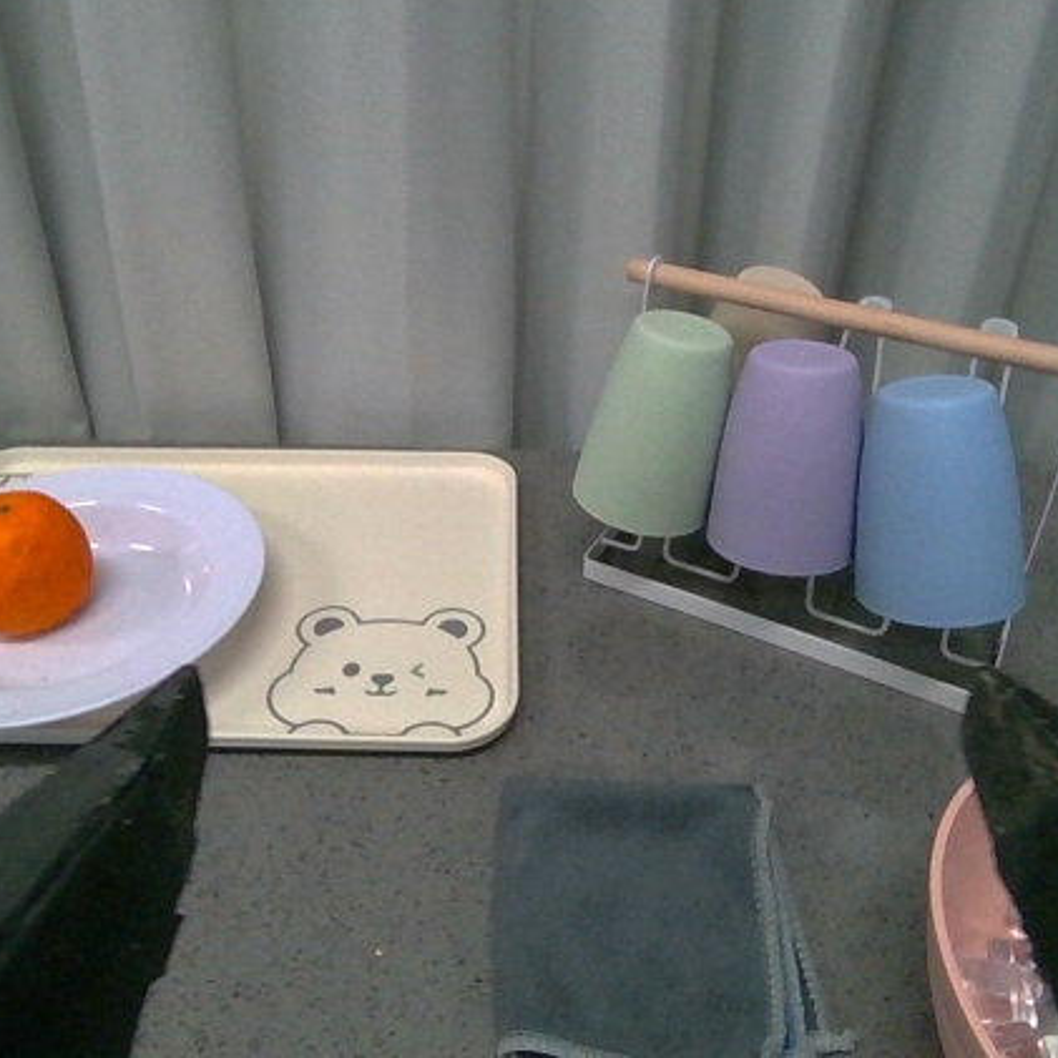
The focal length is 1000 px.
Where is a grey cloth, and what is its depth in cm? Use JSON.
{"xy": [644, 918], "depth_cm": 39.9}
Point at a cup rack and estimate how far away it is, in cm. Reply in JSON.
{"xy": [775, 632], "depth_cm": 55.6}
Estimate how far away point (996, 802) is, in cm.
9.4
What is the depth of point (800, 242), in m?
0.671
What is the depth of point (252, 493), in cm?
69.2
